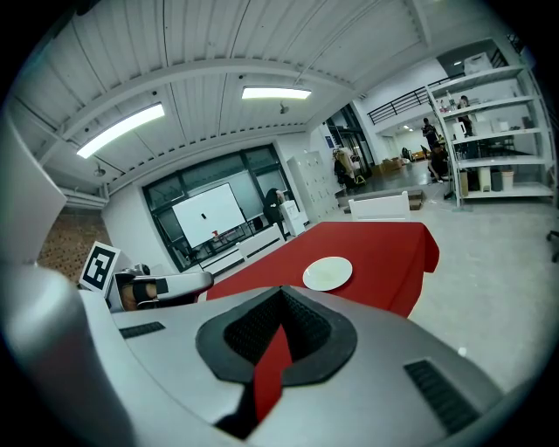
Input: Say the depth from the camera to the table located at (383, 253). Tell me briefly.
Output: Somewhere near 0.34 metres.
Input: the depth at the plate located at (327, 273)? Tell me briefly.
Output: About 0.38 metres.
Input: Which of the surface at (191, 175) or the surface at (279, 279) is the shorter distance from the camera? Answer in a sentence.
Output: I'd say the surface at (279, 279).
